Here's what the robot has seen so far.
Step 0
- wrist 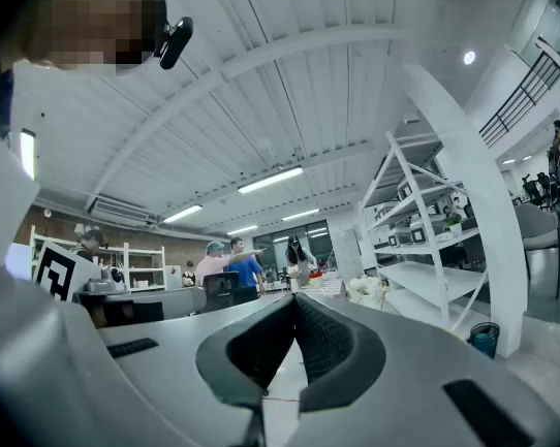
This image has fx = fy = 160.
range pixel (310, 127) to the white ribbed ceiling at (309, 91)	2.0 ft
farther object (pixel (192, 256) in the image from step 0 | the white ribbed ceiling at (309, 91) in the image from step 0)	pixel (192, 256) in the image from step 0
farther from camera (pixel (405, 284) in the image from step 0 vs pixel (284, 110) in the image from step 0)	pixel (284, 110) in the image from step 0
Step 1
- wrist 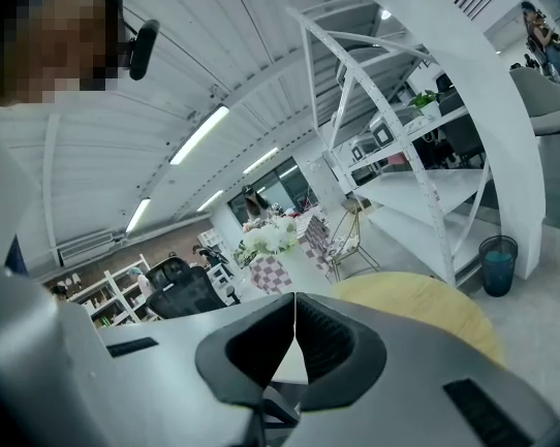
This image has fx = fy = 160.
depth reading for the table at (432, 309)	0.7 ft
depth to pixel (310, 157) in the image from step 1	16.0 ft
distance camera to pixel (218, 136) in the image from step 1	9.2 ft
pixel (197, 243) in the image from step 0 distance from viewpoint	16.8 ft
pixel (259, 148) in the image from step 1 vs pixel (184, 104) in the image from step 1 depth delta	8.1 ft
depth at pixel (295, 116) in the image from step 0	5.9 ft
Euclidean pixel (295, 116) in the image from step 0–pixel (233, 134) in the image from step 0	2.9 ft
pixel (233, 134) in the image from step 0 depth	6.5 ft
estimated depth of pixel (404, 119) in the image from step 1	2.4 ft
